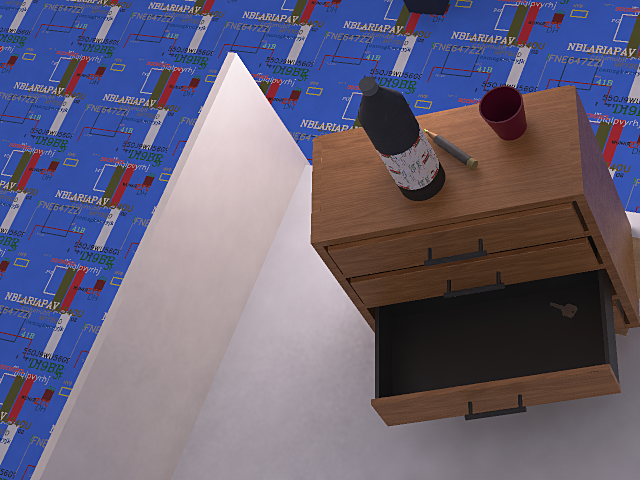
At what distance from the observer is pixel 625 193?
430.3 cm

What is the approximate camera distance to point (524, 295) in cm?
325.3

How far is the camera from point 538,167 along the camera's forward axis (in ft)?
9.678

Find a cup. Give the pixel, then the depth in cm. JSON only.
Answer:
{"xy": [504, 112], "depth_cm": 302.0}

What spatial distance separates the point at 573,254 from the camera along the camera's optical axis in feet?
9.971

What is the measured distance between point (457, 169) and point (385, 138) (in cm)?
22.6

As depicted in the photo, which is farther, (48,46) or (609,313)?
(48,46)

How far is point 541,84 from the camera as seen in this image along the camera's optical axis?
4579 millimetres

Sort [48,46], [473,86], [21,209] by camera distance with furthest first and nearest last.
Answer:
1. [48,46]
2. [21,209]
3. [473,86]

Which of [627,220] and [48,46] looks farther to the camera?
[48,46]

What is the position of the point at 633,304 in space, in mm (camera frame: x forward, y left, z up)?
(3246, -618, -127)

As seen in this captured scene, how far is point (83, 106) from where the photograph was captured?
5172 mm

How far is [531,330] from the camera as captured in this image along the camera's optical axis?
10.529 feet

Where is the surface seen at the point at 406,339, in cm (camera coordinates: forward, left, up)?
(330.0, -17.3, -19.9)

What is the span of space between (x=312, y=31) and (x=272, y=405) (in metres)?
1.777

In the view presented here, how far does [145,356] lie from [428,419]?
1.965ft

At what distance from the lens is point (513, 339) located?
3.213 m

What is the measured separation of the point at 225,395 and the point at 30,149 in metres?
1.849
